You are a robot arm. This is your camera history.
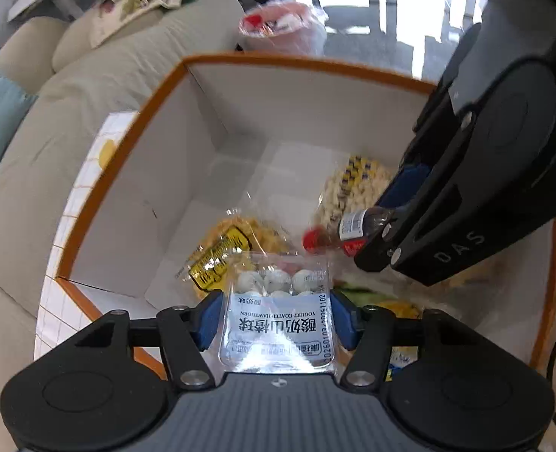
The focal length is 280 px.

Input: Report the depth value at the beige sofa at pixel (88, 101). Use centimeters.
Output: 42.8
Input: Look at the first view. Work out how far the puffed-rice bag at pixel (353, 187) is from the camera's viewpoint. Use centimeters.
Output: 21.6
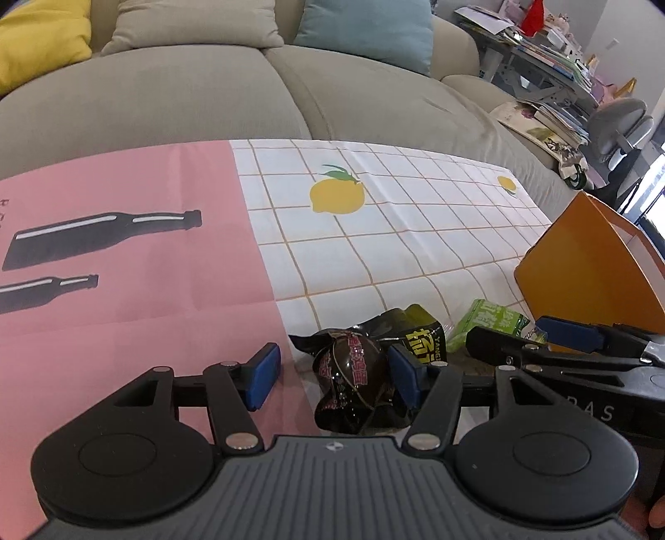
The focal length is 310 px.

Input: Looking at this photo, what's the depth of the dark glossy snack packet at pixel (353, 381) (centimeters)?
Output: 12.5
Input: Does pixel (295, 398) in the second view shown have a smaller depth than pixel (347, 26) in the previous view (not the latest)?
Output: Yes
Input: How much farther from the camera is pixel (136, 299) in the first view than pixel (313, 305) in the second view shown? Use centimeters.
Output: 5.3
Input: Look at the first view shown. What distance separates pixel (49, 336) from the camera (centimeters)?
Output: 27.3
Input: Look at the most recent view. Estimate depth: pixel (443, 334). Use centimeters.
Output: 15.8
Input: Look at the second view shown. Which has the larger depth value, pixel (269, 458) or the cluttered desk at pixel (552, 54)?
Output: cluttered desk at pixel (552, 54)
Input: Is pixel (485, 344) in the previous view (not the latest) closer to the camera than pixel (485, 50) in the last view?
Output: Yes
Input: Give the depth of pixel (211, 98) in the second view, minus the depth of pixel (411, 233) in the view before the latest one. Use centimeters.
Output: 26.1
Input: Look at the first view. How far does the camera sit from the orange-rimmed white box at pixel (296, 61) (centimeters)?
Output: 16.8
